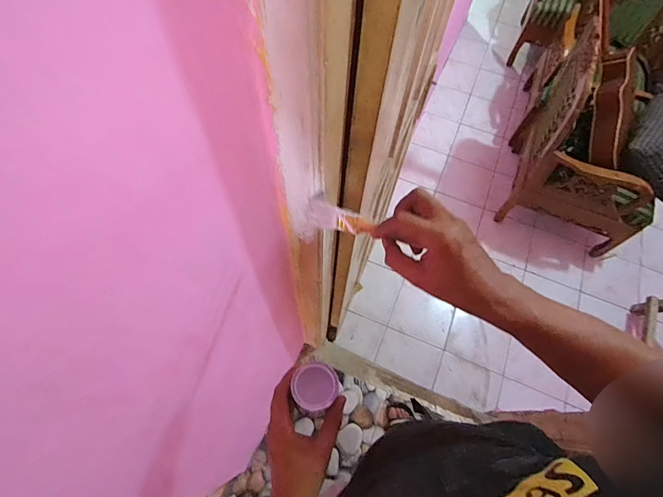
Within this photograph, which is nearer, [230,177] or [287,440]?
[230,177]

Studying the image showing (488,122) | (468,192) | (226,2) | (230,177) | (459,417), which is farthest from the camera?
(488,122)

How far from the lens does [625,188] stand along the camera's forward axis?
5.289 feet

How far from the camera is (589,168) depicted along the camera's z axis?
5.425 feet

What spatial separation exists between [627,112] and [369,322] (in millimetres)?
1449

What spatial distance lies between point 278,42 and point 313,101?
0.190 feet

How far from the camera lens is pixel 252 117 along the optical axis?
13.32 inches

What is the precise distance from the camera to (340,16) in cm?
28.6

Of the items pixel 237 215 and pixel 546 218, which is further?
pixel 546 218

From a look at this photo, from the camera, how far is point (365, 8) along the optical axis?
350mm

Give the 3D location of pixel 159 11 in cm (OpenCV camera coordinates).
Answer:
(-9.4, -13.0, 19.7)

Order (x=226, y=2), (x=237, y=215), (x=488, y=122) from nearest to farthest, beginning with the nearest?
(x=226, y=2)
(x=237, y=215)
(x=488, y=122)

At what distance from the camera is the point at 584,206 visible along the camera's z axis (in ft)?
5.880

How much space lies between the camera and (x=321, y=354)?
1431mm

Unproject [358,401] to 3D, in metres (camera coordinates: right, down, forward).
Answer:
(0.104, 0.593, 1.390)

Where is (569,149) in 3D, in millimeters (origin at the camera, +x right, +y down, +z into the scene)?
(1066, -442, 1612)

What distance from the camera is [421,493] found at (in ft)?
1.132

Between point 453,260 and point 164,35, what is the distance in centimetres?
28.3

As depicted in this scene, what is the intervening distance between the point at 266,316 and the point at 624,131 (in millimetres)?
1705

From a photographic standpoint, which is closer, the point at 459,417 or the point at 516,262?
the point at 459,417

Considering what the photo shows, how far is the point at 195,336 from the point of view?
431 mm

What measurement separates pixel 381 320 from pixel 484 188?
1109mm

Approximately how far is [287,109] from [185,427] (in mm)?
464
